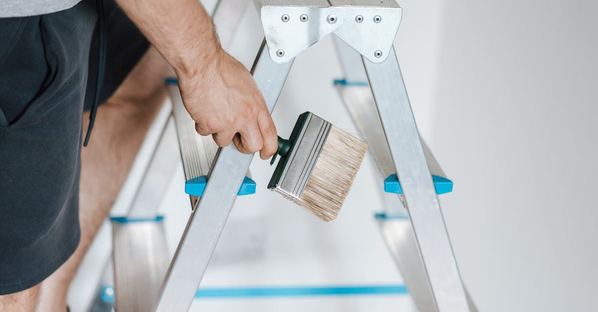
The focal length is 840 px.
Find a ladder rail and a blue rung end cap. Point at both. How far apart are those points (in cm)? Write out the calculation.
Ladder rail: pixel (214, 201), depth ≈ 95.9 cm
Blue rung end cap: pixel (203, 180), depth ≈ 96.6 cm
Gap in the image plane ≈ 2.8 cm
Depth gap = 96.6 - 95.9 = 0.7 cm
Distance = √(gap in the image plane² + depth gap²) = √(2.8² + 0.7²) = 2.9 cm
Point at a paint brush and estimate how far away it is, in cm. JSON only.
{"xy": [317, 165], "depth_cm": 101.0}
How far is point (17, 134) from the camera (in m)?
0.945
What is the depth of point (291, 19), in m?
0.905
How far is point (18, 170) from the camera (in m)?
0.971
